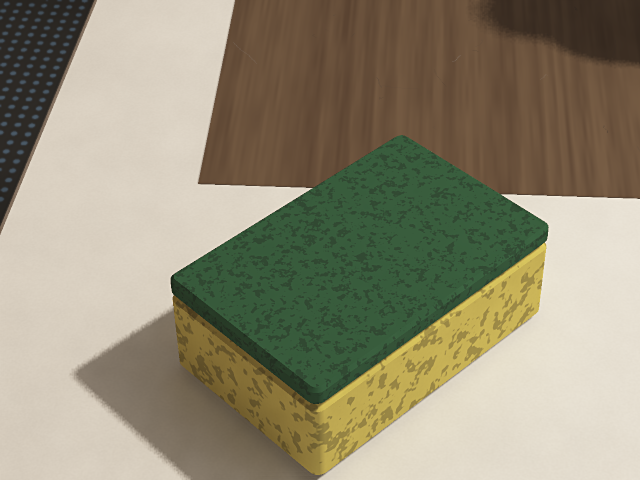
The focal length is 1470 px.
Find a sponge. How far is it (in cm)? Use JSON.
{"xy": [358, 299], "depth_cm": 38.0}
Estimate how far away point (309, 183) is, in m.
0.468
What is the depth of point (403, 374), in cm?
38.3
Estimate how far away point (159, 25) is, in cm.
53.6
